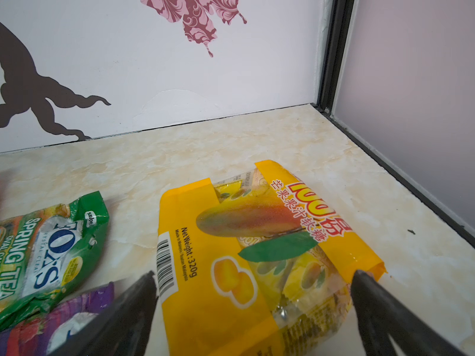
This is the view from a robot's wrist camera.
Operator: How big is the gap between the gripper tips and the green snack packet (centimetres)? Format: JSON
Robot: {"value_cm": 22.2}
